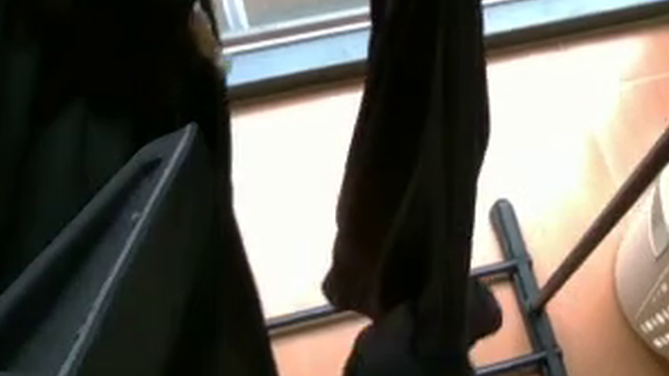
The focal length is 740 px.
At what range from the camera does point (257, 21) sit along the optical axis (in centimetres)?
140.8

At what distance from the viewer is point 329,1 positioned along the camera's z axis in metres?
1.39

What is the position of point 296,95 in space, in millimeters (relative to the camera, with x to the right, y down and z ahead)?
(-69, -180, 1444)

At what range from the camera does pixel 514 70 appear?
144.0cm

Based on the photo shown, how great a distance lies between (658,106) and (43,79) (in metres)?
1.37

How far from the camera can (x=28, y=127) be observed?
0.22 meters

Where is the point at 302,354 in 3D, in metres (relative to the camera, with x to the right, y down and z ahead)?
(-0.048, 0.273, 1.229)

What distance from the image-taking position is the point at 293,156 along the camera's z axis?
138.7 centimetres

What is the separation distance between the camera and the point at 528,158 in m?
1.35

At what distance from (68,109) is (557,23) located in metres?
1.33

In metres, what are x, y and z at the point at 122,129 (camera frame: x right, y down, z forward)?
(-0.070, -0.020, 0.259)

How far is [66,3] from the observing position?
0.736ft

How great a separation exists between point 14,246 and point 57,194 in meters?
0.02

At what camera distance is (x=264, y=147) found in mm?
1400

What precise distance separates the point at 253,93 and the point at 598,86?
2.224 ft

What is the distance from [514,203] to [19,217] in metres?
1.18

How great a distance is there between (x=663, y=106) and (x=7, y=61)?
138.7cm

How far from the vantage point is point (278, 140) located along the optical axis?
1.40m
